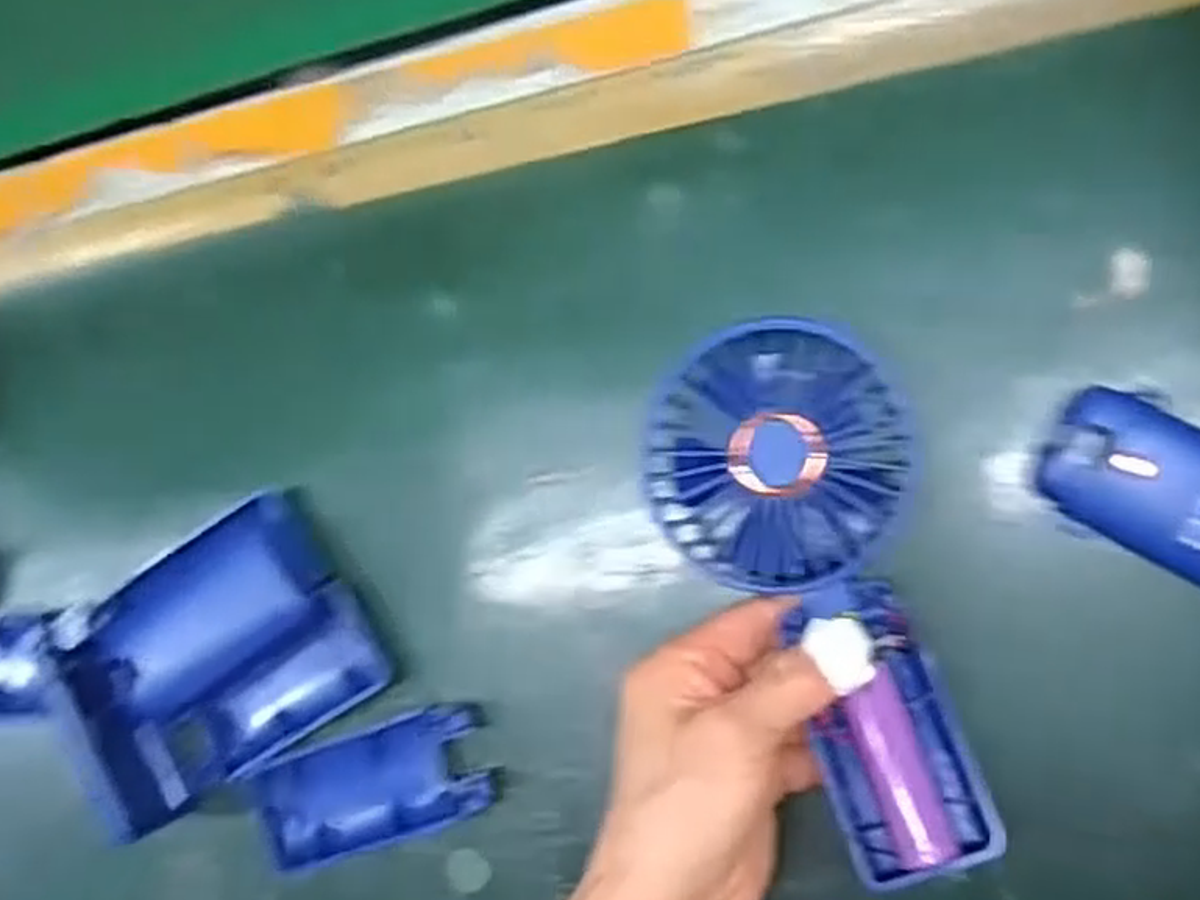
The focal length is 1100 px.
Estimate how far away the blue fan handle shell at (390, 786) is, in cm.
41.5
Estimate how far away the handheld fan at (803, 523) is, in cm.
35.5
